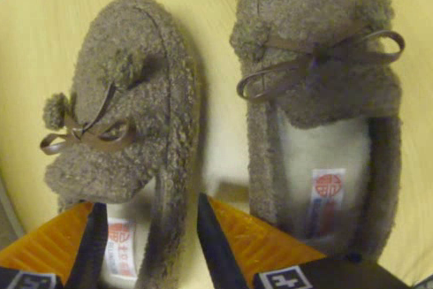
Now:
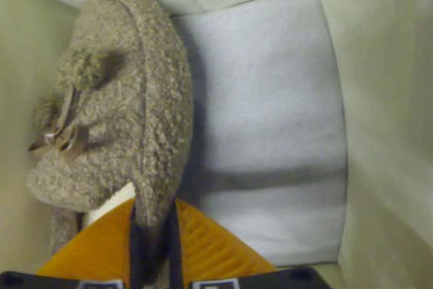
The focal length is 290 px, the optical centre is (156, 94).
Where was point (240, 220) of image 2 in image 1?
out of view
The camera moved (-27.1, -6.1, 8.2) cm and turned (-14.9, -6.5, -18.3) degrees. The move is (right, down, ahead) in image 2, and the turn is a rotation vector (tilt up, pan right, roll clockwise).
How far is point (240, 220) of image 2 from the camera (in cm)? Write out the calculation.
Match in image 1: out of view, so can't triangulate
Depth by eye ≈ 18.9 cm
